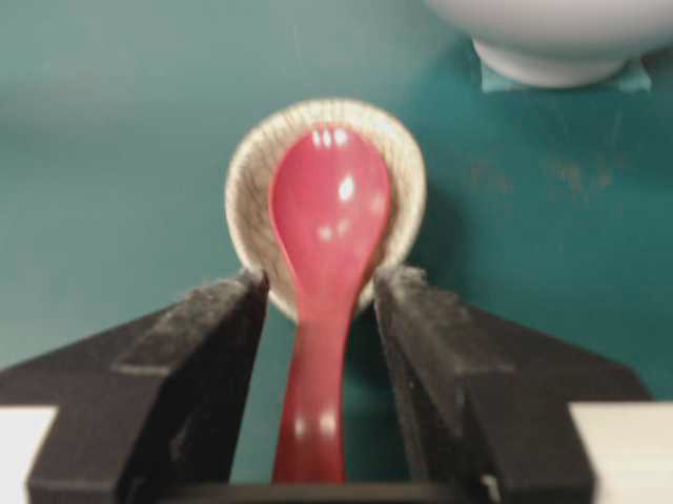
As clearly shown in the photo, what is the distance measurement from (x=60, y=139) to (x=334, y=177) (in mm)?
134

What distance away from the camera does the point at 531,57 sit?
252 mm

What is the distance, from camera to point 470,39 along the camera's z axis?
309 millimetres

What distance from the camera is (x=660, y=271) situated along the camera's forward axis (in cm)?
22.3

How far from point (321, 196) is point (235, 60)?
0.398 ft

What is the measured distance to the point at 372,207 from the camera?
0.724 ft

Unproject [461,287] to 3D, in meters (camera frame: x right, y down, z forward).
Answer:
(0.043, 0.008, 0.227)

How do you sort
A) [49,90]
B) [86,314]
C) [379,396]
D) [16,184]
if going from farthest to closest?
[49,90]
[16,184]
[86,314]
[379,396]

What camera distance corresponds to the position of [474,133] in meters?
0.271

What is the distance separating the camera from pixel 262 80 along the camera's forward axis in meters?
0.304

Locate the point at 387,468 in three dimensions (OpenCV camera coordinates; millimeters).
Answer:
(16, 58, 192)

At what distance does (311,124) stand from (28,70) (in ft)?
0.542

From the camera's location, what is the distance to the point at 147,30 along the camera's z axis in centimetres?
33.8

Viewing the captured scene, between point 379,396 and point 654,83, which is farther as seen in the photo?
point 654,83

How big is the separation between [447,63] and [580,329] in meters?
0.142

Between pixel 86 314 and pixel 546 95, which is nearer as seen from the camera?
pixel 86 314

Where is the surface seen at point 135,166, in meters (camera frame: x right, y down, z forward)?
(-0.080, -0.039, 0.277)

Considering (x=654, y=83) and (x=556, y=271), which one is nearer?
(x=556, y=271)

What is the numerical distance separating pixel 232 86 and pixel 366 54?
0.204ft

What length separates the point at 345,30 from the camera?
0.323 meters

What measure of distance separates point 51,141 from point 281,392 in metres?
0.160

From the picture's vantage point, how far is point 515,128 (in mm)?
271

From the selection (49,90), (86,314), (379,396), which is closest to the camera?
(379,396)
